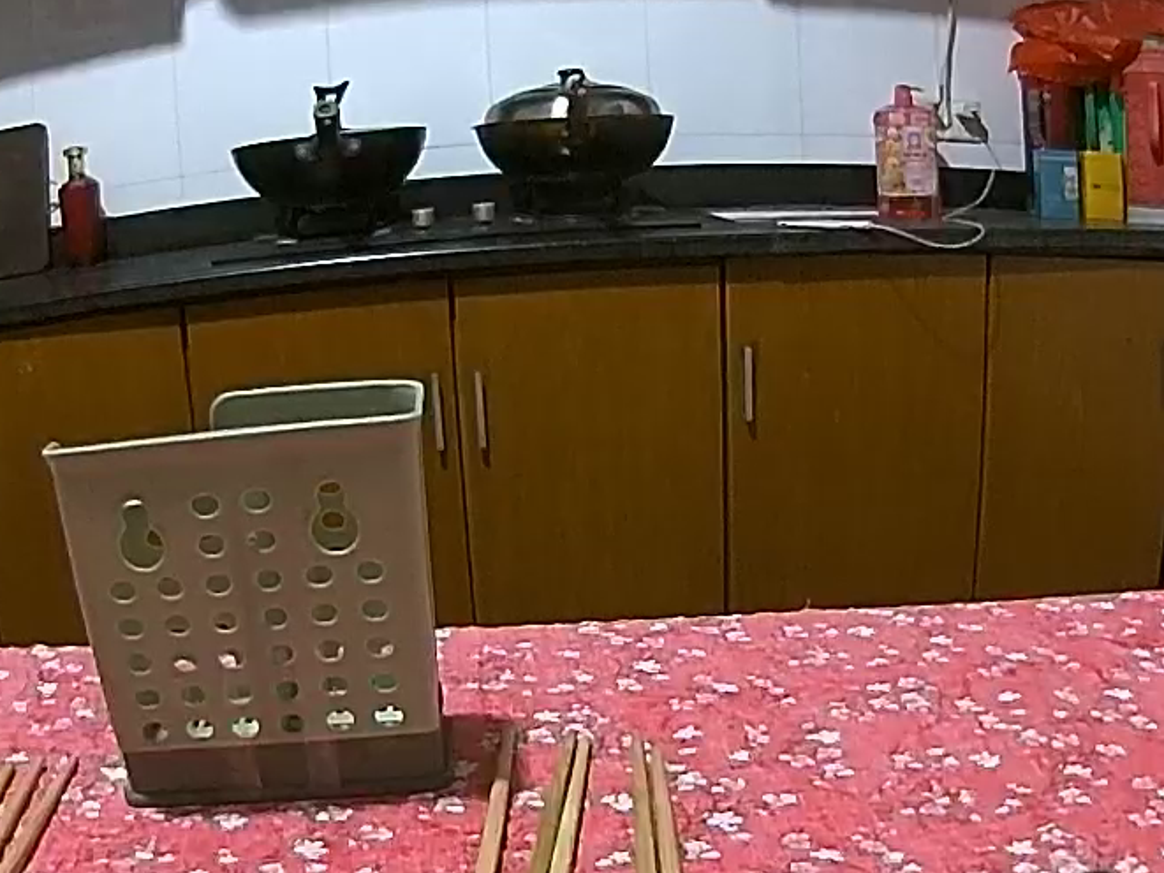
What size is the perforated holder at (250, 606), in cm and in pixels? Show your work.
Real size ≈ 15.5 cm
Edge pixels: (231, 397), (267, 802)
Size in pixels = √((267 - 231)² + (802 - 397)²) = 407 px
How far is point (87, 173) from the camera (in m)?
1.80
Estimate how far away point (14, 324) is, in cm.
135.7
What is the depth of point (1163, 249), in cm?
152.2
